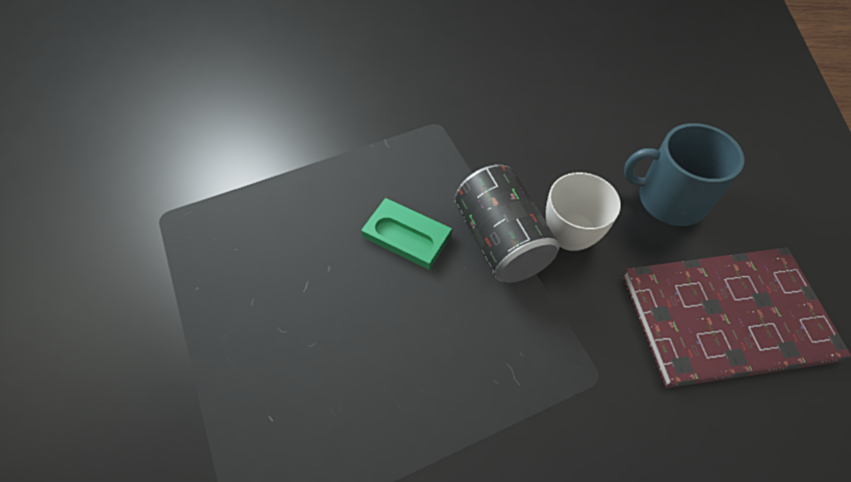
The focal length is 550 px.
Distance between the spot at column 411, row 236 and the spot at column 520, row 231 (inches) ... 5.3 in
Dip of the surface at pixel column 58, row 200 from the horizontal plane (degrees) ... 0 deg
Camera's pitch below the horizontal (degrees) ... 58 deg
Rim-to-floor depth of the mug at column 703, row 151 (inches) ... 3.1 in
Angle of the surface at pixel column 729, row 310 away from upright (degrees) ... 90 deg
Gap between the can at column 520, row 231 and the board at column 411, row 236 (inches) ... 0.7 in
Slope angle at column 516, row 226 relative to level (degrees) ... 10 deg
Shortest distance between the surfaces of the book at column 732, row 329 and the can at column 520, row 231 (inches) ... 3.1 in
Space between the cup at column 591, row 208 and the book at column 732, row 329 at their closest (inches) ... 1.6 in
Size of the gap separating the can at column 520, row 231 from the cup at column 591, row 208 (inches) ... 0.3 in
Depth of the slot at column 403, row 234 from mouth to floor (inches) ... 0.4 in
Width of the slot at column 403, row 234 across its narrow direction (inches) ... 1.0 in
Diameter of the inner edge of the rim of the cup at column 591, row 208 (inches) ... 2.8 in
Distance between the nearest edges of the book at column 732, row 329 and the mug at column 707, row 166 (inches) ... 2.0 in
